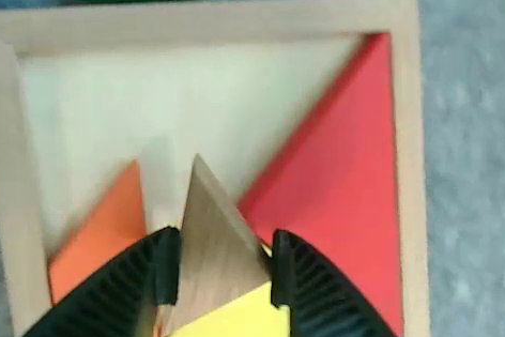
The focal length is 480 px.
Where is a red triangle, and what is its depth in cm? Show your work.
Pixel: (339, 197)
Edges: (248, 191), (396, 184)
Size in pixels = √((396 − 248)² + (191 − 184)²) = 148 px
Actual size ≈ 4.5 cm
Distance = focal length × actual size / size in pixels = 480 × 4.5 / 148 = 14.6 cm
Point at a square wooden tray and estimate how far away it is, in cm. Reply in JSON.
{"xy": [190, 13], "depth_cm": 12.5}
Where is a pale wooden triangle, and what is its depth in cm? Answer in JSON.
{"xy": [209, 243], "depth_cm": 11.1}
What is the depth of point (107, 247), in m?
0.124
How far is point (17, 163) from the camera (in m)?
0.117
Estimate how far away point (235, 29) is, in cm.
12.9
